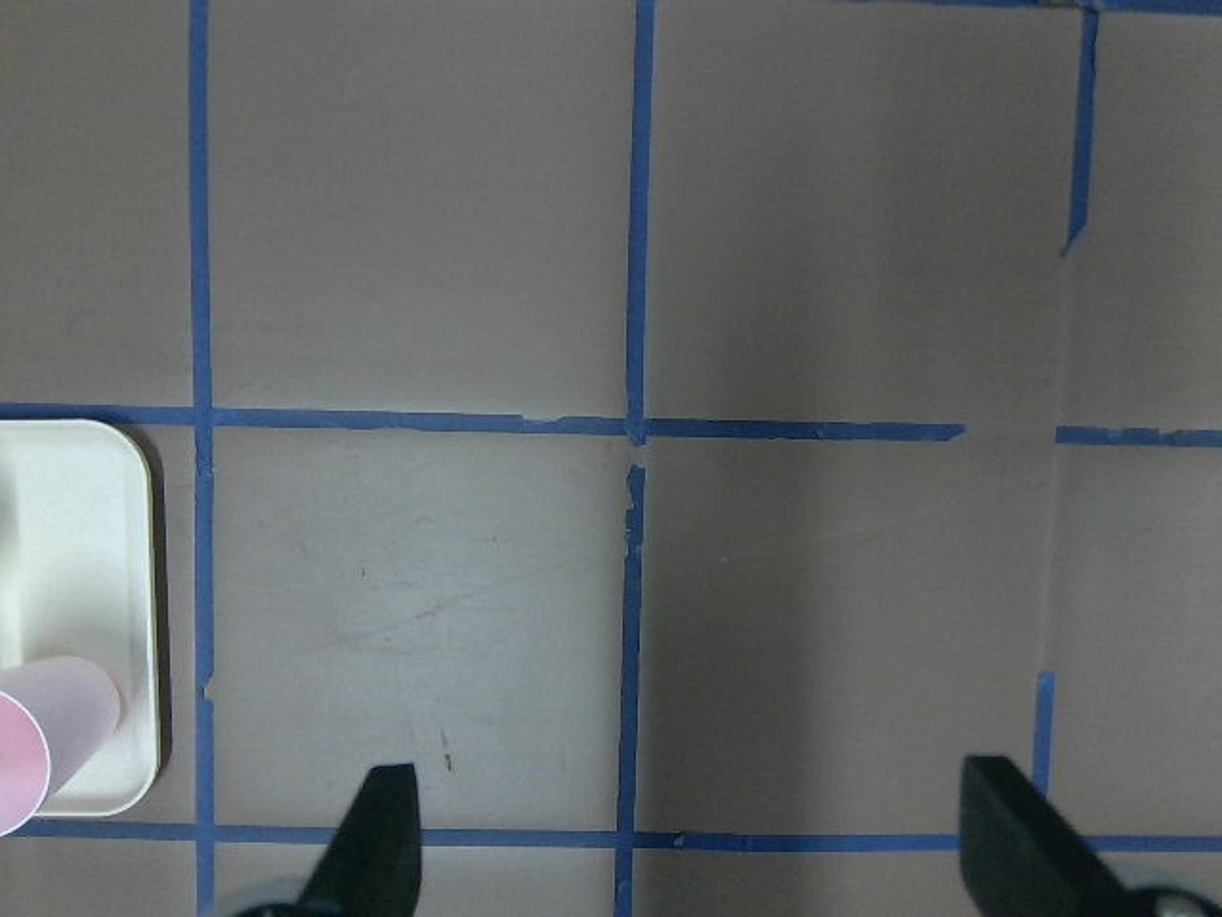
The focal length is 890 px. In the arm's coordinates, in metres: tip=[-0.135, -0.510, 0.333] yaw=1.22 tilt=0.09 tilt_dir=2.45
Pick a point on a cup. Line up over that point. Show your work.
Cup: at (58, 702)
Going straight down, the gripper lands at: (626, 545)
Error right in the image ≈ -0.287 m
Error up in the image ≈ -0.065 m
Image right, in the arm's axes = (cos(yaw), sin(yaw)) = (cos(1.22), sin(1.22)) = (0.344, 0.939)
Image up, in the arm's axes = (-sin(yaw), cos(yaw)) = (-0.939, 0.344)
Move = error right · image right + error up · image up = -0.287 · (0.344, 0.939) + (-0.065) · (-0.939, 0.344) = (-0.038, -0.292) m
Target = tip + move = (-0.135, -0.510) + (-0.038, -0.292) = (-0.173, -0.802) m
Distance to move = √((-0.038)² + (-0.292)²) = 0.294 m
Already lined up (within 0.02 m)? 0.294 ≥ 0.02, so no
